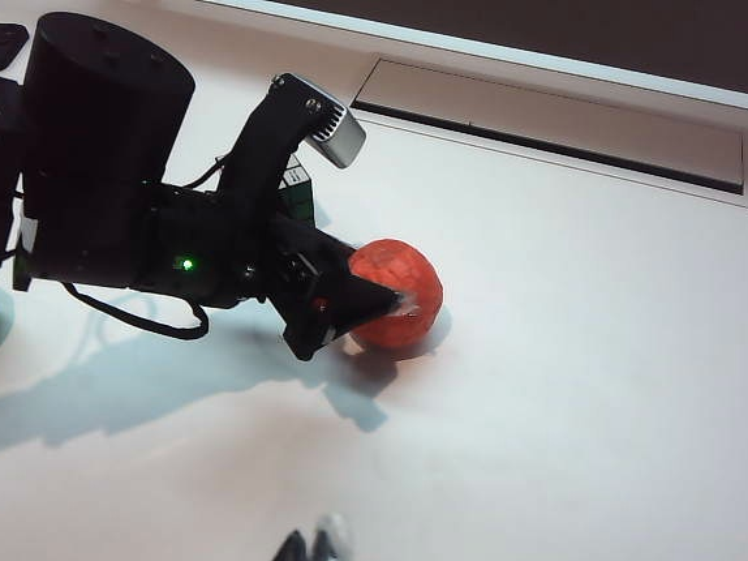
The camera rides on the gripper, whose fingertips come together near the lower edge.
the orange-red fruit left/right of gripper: Right.
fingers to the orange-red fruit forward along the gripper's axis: 273 mm.
